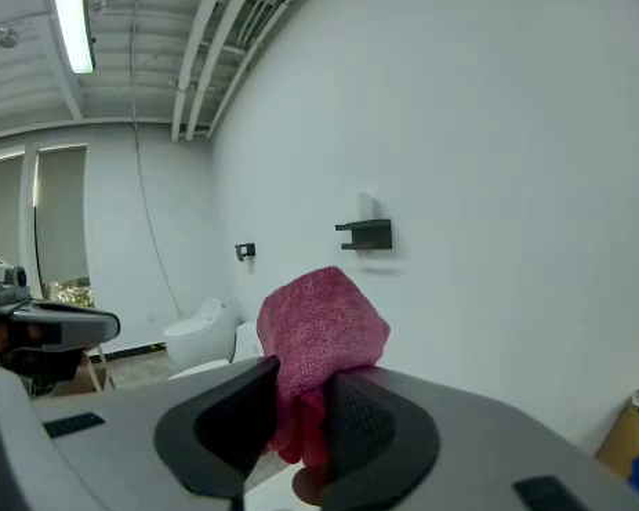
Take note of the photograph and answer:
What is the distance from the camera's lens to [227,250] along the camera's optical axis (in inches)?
73.44

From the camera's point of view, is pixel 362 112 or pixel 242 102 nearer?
pixel 362 112

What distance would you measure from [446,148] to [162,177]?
7.914 ft

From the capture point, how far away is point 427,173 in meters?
0.492

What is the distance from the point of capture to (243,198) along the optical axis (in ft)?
4.628

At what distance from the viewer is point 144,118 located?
1.445m

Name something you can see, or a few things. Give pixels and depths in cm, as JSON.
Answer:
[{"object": "bunched cloth", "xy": [320, 325], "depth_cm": 9.2}]

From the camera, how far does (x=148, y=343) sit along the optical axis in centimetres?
165.4

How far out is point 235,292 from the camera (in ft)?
6.007

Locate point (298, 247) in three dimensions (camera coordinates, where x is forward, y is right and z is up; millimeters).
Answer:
(971, -96, 36)

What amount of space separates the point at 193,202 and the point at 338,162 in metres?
1.905

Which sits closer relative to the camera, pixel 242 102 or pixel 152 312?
pixel 242 102

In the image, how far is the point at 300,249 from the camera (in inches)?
38.04

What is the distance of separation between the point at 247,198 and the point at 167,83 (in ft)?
4.603

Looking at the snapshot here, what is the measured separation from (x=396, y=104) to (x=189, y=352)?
186.1cm

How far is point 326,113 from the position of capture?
717mm

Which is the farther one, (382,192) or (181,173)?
(181,173)

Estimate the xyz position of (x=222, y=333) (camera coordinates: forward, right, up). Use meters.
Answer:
(1.537, -0.784, -0.640)
